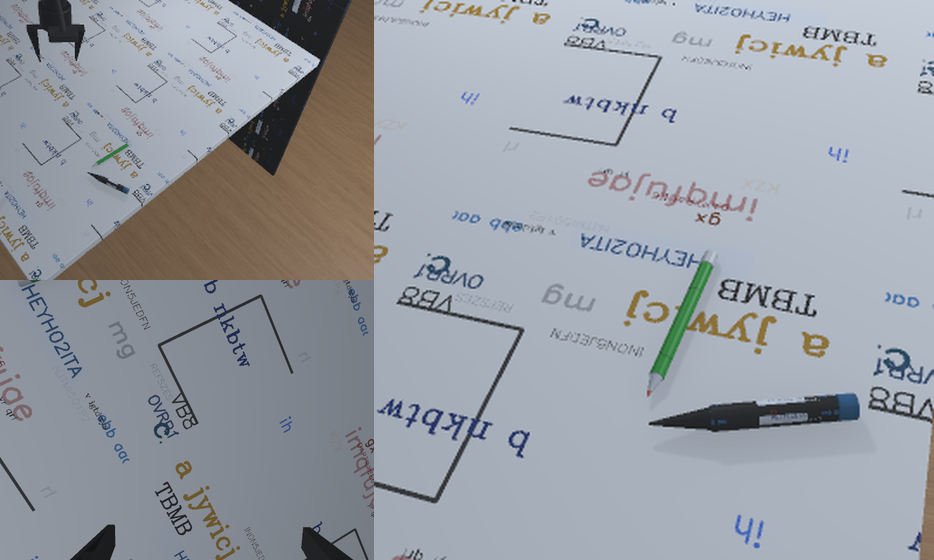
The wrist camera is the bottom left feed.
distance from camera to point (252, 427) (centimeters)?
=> I'd estimate 35.3 centimeters.
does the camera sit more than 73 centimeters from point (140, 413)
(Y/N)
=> N
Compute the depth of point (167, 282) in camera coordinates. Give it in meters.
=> Approximately 0.315 meters.
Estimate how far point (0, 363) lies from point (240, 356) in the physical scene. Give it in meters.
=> Best guess: 0.254 meters.
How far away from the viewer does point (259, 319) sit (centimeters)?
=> Around 33.9 centimeters.
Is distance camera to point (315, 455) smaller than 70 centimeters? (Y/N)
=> Y
